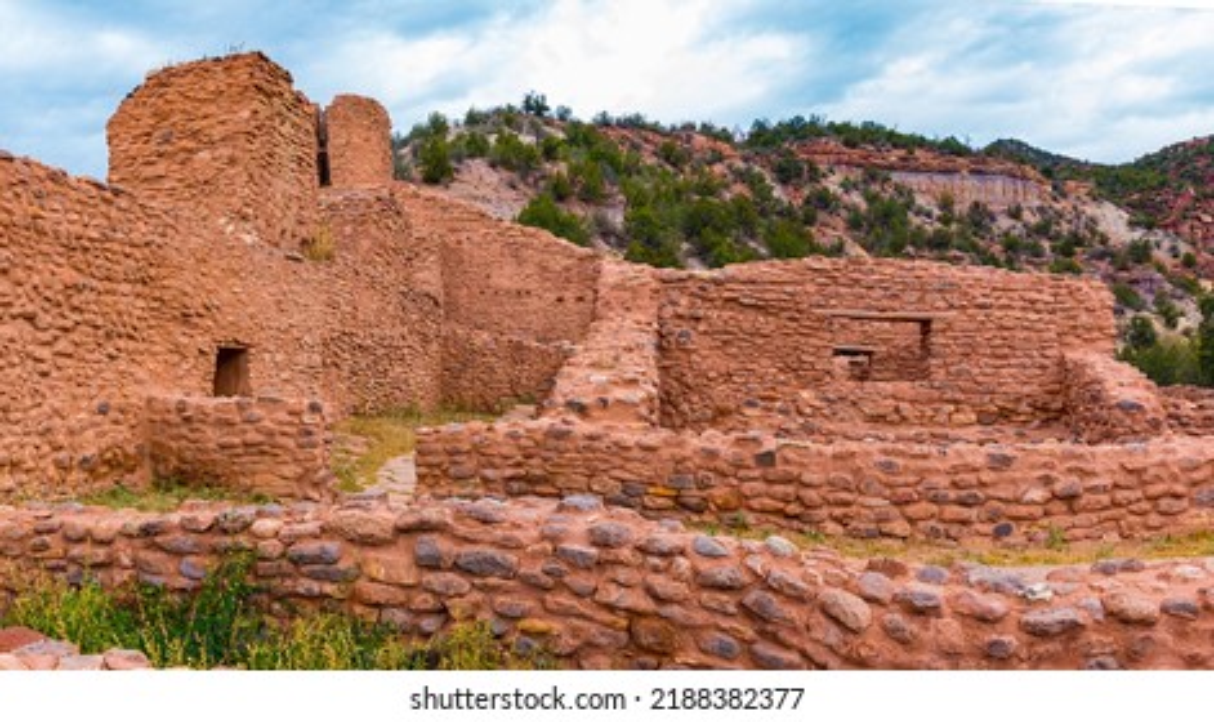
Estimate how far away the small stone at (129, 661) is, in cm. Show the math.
Opposite edges: (101, 661), (150, 661)
True size ≈ 16.9 cm
Size in the image = 150 - 101 = 49 px
Focal length ≈ 940 px
Distance from the camera = focal length × true size / size in the image = 940 × 16.9 / 49 = 324.2 cm
